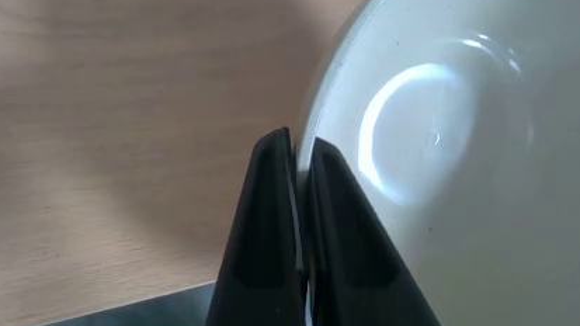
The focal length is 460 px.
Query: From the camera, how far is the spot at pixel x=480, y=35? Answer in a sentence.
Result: The distance between the lens and the spot at pixel x=480, y=35 is 164 mm.
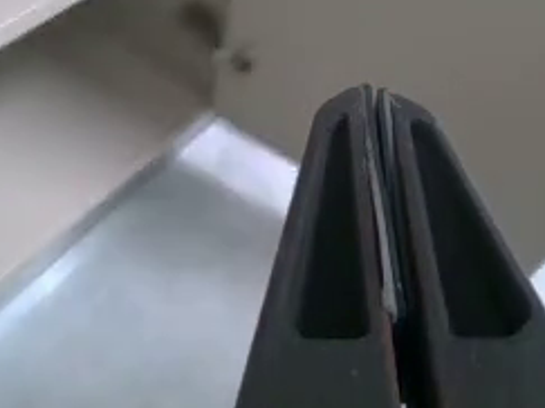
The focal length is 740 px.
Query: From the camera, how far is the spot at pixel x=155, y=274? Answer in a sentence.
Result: The distance between the lens and the spot at pixel x=155, y=274 is 839 mm.
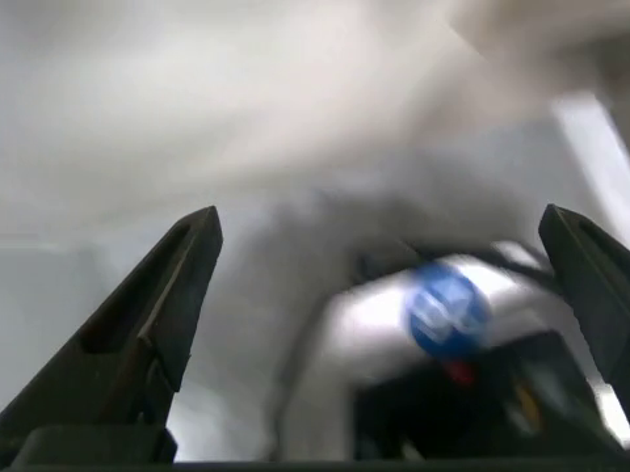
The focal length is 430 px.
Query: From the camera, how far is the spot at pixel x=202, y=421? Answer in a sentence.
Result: The distance between the lens and the spot at pixel x=202, y=421 is 708 mm.
